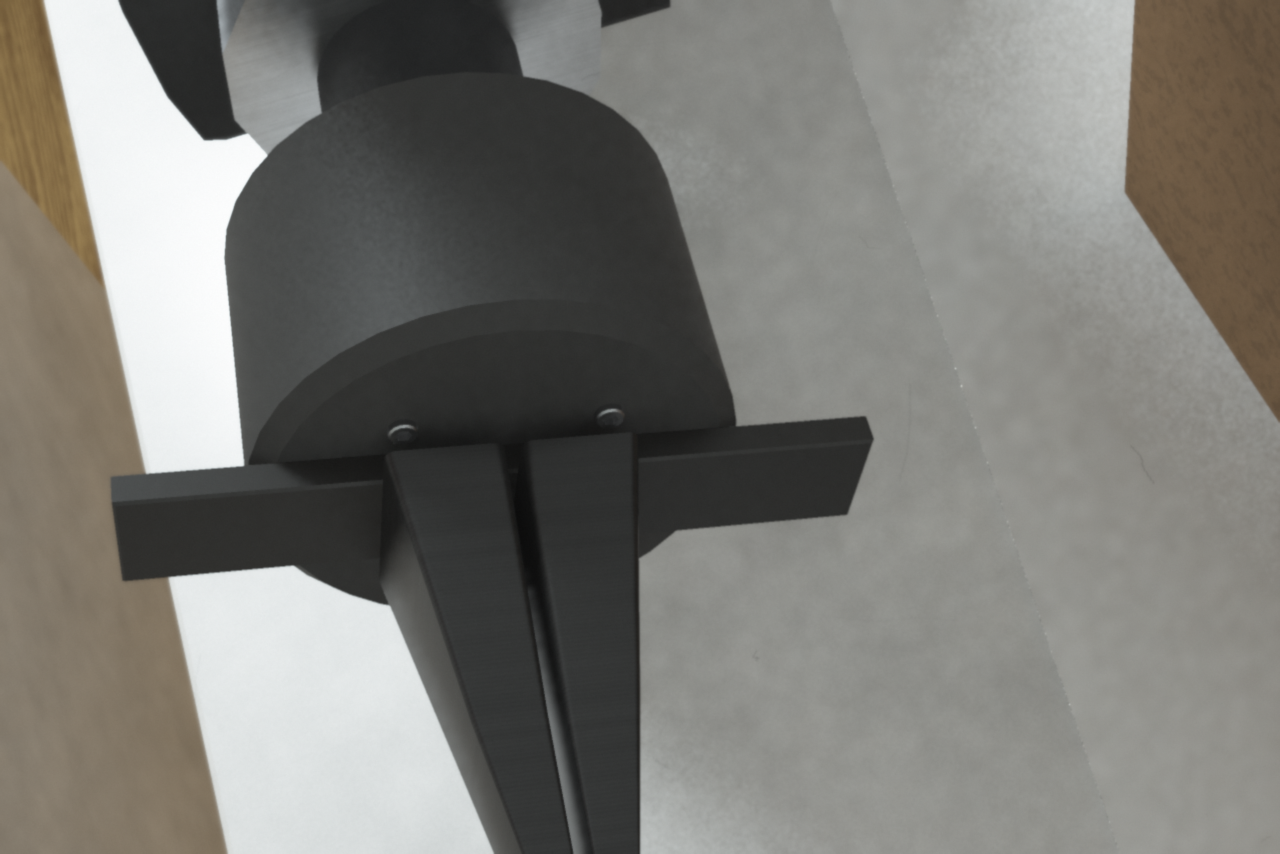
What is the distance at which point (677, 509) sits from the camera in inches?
13.20

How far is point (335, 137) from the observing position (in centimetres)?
32.7

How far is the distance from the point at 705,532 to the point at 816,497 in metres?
0.139

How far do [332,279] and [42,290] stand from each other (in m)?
0.909

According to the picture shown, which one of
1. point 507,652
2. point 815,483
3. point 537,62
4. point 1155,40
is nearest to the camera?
point 507,652

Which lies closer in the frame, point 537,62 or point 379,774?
point 537,62

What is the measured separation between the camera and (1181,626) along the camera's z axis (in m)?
0.444

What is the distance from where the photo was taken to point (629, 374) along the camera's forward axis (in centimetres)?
31.3

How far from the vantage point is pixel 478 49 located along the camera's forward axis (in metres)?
0.371

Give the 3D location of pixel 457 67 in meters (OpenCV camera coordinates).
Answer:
(-0.034, -0.067, 0.364)

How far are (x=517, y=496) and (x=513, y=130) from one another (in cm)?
6.1

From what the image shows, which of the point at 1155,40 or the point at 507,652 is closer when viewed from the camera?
the point at 507,652

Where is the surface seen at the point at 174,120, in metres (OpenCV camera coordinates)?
(-0.137, -0.090, 0.574)

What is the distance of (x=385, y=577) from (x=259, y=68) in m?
0.117

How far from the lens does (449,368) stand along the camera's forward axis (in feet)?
0.995

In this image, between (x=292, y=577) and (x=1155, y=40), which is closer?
(x=1155, y=40)

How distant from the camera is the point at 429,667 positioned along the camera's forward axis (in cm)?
30.9

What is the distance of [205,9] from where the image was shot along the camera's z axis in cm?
40.0

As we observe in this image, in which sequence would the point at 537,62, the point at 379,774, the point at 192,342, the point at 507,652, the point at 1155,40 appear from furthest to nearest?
the point at 192,342 > the point at 379,774 > the point at 1155,40 > the point at 537,62 > the point at 507,652

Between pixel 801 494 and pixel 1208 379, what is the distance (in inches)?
6.83

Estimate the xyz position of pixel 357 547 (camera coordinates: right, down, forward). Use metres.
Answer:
(-0.047, 0.020, 0.325)

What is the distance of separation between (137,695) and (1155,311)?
0.717 m

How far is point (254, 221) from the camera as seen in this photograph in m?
0.333
